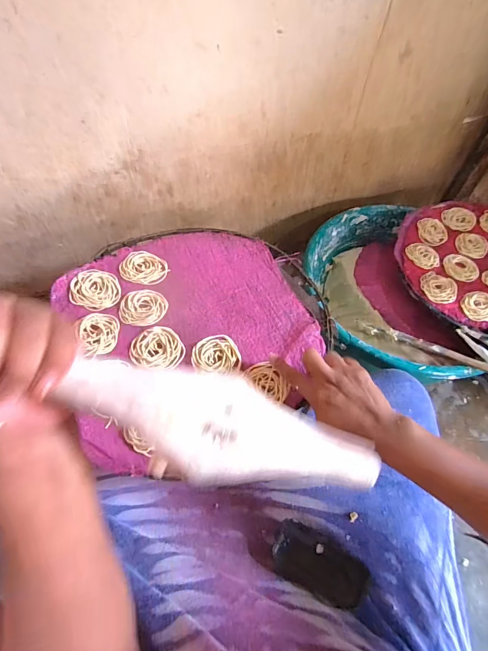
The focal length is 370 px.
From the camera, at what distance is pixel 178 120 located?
24.24 inches

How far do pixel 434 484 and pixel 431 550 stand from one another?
0.138 m

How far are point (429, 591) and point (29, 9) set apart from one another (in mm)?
851

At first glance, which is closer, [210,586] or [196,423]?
[196,423]

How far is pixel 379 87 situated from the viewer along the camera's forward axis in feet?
2.268

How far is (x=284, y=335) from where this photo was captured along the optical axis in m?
0.538

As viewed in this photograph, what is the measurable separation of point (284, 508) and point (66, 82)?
0.663 meters

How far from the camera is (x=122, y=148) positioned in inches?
24.62

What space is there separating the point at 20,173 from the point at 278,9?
1.570 feet

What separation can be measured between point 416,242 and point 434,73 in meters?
0.329

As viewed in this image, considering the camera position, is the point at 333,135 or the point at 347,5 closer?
the point at 347,5

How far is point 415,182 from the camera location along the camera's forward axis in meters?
0.927

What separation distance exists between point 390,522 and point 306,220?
2.226ft

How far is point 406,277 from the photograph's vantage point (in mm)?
727

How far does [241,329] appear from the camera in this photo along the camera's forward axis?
21.45 inches

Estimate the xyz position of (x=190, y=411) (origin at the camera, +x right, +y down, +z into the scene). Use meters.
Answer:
(-0.034, 0.055, 0.238)

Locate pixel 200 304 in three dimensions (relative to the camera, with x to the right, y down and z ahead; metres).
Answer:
(-0.066, -0.033, 0.570)

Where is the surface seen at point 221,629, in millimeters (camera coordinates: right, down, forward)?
(-20, 280, 344)

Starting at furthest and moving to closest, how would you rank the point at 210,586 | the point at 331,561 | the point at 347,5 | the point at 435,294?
the point at 435,294 > the point at 347,5 > the point at 331,561 > the point at 210,586

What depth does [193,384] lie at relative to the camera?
0.797ft

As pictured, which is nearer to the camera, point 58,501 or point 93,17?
point 58,501

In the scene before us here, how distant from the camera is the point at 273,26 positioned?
0.553 m

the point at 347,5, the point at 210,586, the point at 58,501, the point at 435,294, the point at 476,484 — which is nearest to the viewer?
the point at 58,501
